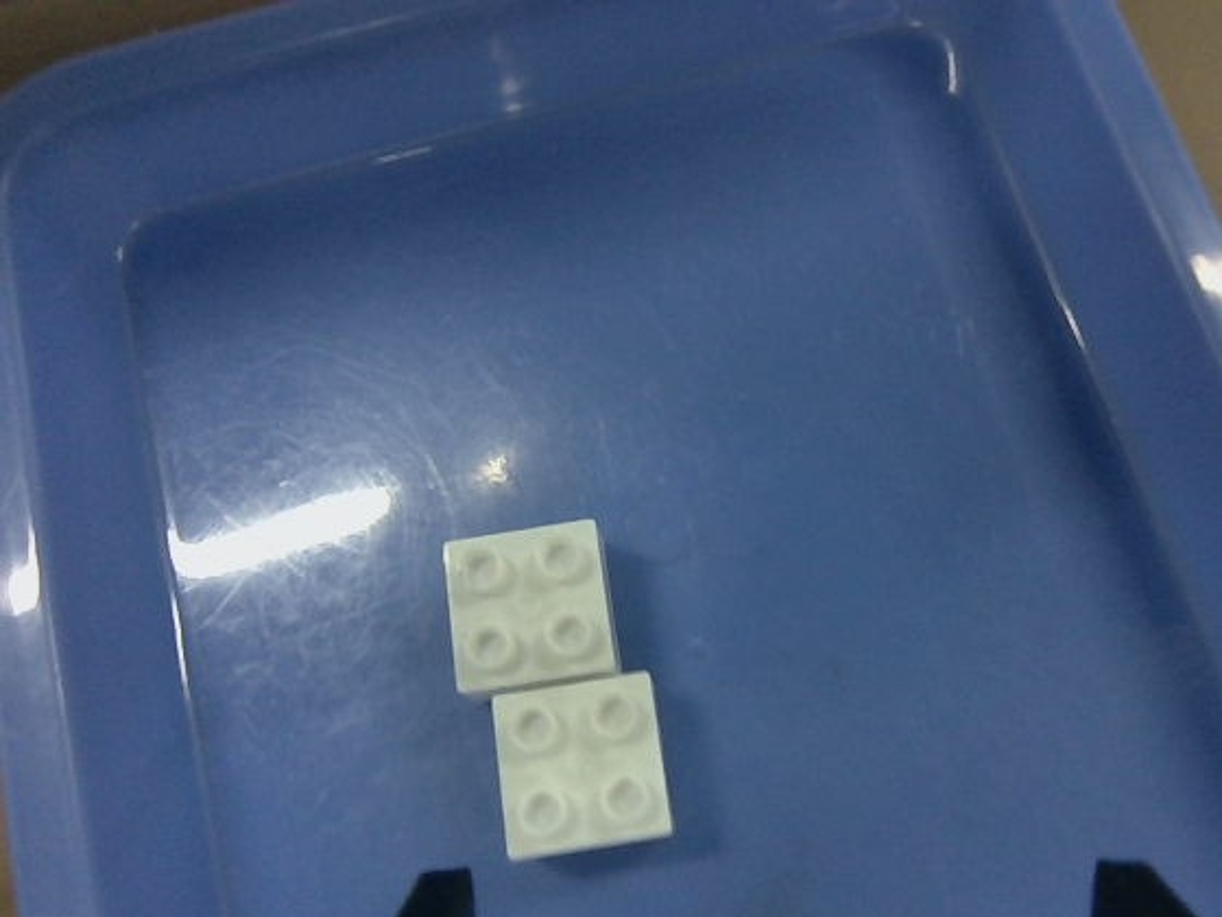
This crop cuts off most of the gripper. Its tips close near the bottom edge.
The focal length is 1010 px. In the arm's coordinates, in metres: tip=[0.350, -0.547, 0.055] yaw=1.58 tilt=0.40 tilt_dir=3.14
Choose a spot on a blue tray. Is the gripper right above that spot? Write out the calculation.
Blue tray: at (873, 435)
Spot straight below the gripper: (762, 883)
Offset right in the image ≈ 0.028 m
Offset up in the image ≈ 0.097 m
Image right, in the arm's axes = (cos(yaw), sin(yaw)) = (cos(1.58), sin(1.58)) = (-0.009, 1.000)
Image up, in the arm's axes = (-sin(yaw), cos(yaw)) = (-1.000, -0.009)
Move = offset right × image right + offset up × image up = 0.028 × (-0.009, 1.000) + 0.097 × (-1.000, -0.009) = (-0.097, 0.027) m
New position = tip + move = (0.350, -0.547) + (-0.097, 0.027) = (0.253, -0.520) m
Distance to move = √((-0.097)² + 0.027²) = 0.101 m
Lined up (within 0.02 m)? 0.101 ≥ 0.02, so no
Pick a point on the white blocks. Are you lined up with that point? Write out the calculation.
White blocks: at (557, 682)
Spot straight below the gripper: (762, 883)
Offset right in the image ≈ -0.041 m
Offset up in the image ≈ 0.039 m
Image right, in the arm's axes = (cos(yaw), sin(yaw)) = (cos(1.58), sin(1.58)) = (-0.009, 1.000)
Image up, in the arm's axes = (-sin(yaw), cos(yaw)) = (-1.000, -0.009)
Move = offset right × image right + offset up × image up = -0.041 × (-0.009, 1.000) + 0.039 × (-1.000, -0.009) = (-0.039, -0.041) m
New position = tip + move = (0.350, -0.547) + (-0.039, -0.041) = (0.311, -0.588) m
Distance to move = √((-0.039)² + (-0.041)²) = 0.057 m
Lined up (within 0.02 m)? 0.057 ≥ 0.02, so no
